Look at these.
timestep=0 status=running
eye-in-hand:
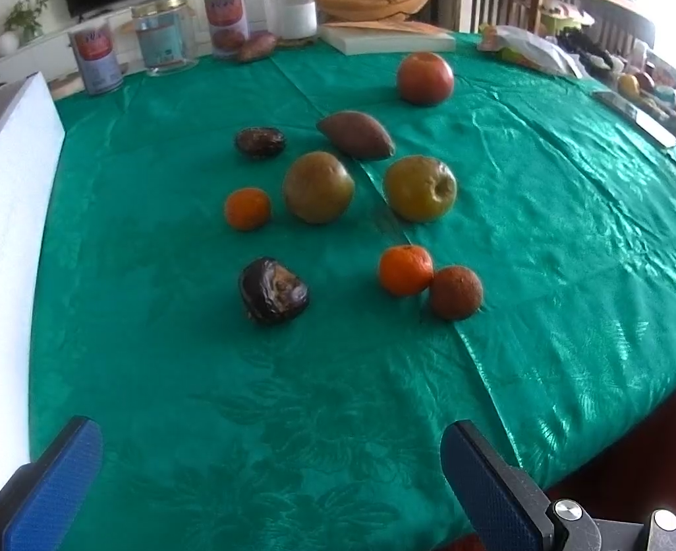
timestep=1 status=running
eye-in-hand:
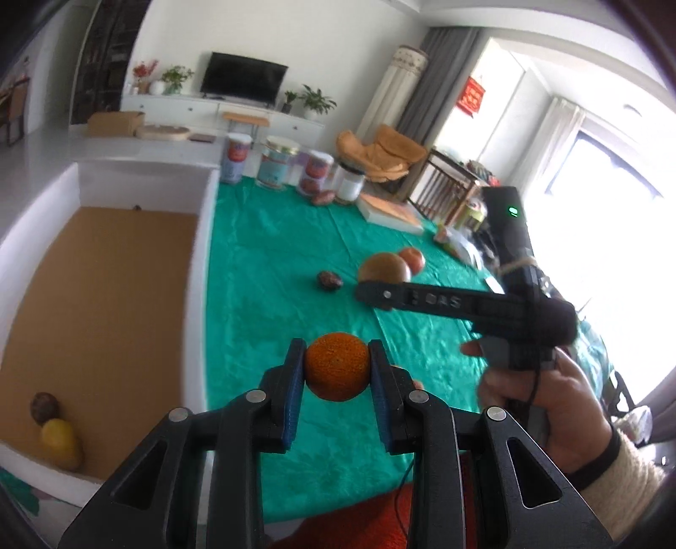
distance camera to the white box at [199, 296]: 20.8 centimeters
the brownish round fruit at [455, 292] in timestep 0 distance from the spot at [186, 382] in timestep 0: 15.5 centimeters
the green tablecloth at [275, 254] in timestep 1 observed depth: 45.5 centimeters
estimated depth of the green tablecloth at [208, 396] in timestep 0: 19.8 centimeters
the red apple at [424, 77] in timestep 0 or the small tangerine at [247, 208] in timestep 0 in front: The small tangerine
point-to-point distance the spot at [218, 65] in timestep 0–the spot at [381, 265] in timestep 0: 49.1 centimeters
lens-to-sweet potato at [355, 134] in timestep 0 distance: 33.0 centimeters
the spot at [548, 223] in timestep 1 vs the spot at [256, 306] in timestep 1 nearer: The spot at [256, 306] in timestep 1
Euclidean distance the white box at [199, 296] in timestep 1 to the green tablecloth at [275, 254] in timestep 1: 25.5 centimeters
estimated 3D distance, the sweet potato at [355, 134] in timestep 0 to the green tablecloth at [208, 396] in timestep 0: 23.9 centimeters
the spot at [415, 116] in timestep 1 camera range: 236.1 centimeters
